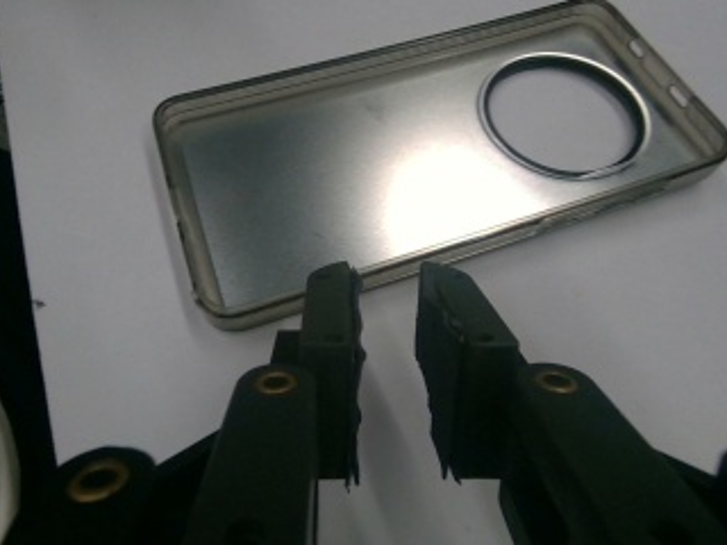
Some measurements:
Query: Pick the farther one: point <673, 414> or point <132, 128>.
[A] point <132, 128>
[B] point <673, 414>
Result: A
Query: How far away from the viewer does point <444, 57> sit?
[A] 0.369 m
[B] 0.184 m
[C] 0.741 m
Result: B
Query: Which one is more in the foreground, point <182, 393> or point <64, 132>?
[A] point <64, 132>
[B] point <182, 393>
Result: B
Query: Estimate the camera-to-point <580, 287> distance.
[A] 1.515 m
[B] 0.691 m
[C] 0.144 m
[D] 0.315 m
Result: C
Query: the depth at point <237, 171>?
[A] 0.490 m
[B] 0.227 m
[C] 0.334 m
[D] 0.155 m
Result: D
